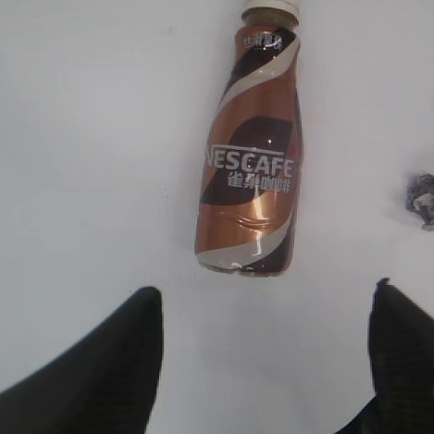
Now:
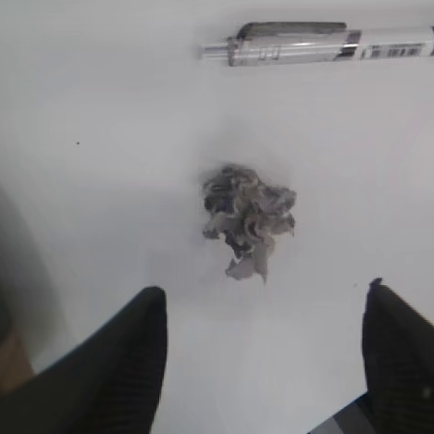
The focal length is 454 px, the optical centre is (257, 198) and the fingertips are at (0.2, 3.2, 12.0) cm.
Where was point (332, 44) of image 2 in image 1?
out of view
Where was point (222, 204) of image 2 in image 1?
[430, 190]
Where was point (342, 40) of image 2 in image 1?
out of view
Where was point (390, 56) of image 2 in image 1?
out of view
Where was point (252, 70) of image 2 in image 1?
out of view
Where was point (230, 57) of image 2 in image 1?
out of view
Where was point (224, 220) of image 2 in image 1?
[428, 199]
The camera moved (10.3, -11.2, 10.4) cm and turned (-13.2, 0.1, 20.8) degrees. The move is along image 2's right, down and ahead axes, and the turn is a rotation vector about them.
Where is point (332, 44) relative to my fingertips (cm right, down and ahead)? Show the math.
In image 1: out of view, so can't triangulate
Estimated depth: about 18.0 cm
Right of the camera = (x - centre x) * depth / focal length = (332 - 257) * 18.0 / 454 = 3.0 cm
Down from the camera = (y - centre y) * depth / focal length = (44 - 198) * 18.0 / 454 = -6.1 cm
From the fingertips = (right, down, depth) - fingertips = (3.0, -6.1, 18.0) - (0.2, 3.2, 12.0) = (2.8, -9.3, 6.0) cm
Is that point where the fingertips would close? no
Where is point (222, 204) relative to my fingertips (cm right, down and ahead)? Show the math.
In image 1: (430, 190)
Lens distortion: small
Without the rotation = (430, 190) rotated by (13.2, -0.1, -20.8) degrees = (403, 21)
Disparity in y = 21 - 204 = -183 px
Pixels from centre = 21 - 198 = -177 px
Depth = (focal length * move down - pixels from centre * move ahead) / disparity = (454 * (-11.2) - (-177) * 10.4) / (-183) = (-5084.8 - (-1840.8)) / (-183) = -3244 / (-183) = 17.7 cm
Right of the camera = (x - centre x) * depth / focal length = (222 - 257) * 17.7 / 454 = -1.4 cm
Down from the camera = (y - centre y) * depth / focal length = (204 - 198) * 17.7 / 454 = 0.2 cm
From the fingertips = (right, down, depth) - fingertips = (-1.4, 0.2, 17.7) - (0.2, 3.2, 12.0) = (-1.6, -3.0, 5.7) cm
Is that point where the fingertips would close? no
